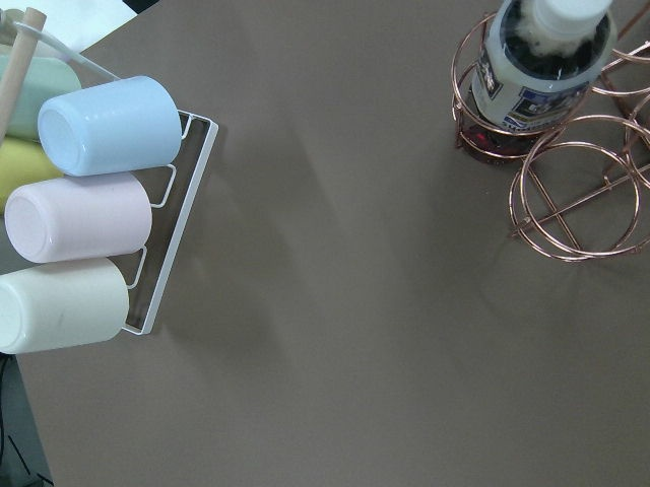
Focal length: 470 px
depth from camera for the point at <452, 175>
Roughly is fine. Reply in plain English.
That's 42 cm.
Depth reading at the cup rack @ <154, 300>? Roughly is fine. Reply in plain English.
About 48 cm.
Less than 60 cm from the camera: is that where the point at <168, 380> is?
yep
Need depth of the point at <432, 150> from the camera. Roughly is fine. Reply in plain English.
Close to 43 cm.
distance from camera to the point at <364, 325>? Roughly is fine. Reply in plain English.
I'd estimate 43 cm.
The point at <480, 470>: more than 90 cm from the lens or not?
nope
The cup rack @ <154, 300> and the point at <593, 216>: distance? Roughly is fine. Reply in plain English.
roughly 41 cm
